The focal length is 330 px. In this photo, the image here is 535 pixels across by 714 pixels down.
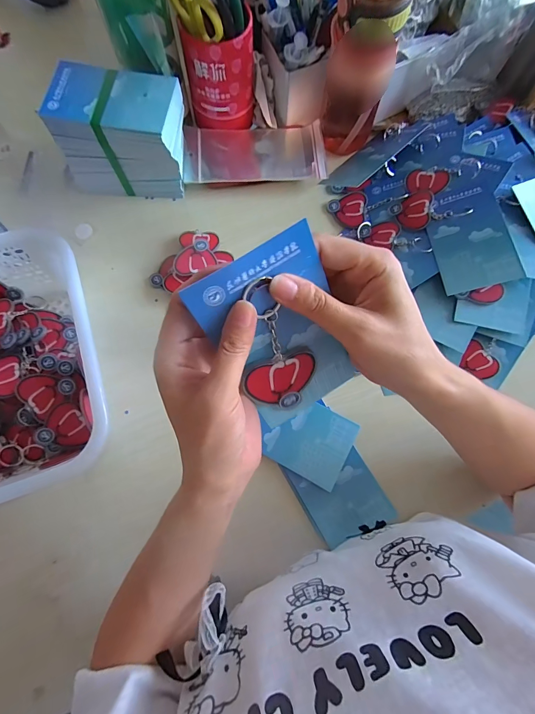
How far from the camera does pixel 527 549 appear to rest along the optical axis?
0.843 feet

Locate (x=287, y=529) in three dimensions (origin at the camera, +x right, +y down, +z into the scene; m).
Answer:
(0.021, 0.181, 0.350)

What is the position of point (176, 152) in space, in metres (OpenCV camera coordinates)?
(-0.112, -0.251, 0.411)

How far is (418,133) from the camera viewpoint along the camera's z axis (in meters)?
0.448

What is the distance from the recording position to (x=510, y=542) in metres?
0.276

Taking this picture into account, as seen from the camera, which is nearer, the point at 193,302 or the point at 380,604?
the point at 193,302

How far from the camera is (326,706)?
17.6 cm

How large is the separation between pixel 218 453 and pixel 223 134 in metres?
0.492

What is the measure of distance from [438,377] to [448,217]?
292mm

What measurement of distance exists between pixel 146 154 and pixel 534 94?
57.2cm

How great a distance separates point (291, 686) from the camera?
0.624 ft

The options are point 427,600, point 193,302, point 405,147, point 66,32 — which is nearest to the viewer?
point 193,302

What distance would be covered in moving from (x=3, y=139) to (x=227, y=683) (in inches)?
27.27

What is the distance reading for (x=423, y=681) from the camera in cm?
16.9

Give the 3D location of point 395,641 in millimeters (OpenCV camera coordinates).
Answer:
(75, 167, 196)

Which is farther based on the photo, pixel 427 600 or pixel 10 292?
pixel 10 292

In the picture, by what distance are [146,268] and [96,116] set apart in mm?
165

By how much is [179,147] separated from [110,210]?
128 mm

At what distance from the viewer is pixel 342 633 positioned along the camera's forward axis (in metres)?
0.209

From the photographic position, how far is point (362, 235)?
1.458ft

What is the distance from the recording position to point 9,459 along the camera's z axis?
36.0cm

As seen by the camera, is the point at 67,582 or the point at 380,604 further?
the point at 67,582

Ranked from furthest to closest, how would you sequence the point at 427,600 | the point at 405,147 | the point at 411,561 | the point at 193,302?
1. the point at 405,147
2. the point at 411,561
3. the point at 427,600
4. the point at 193,302
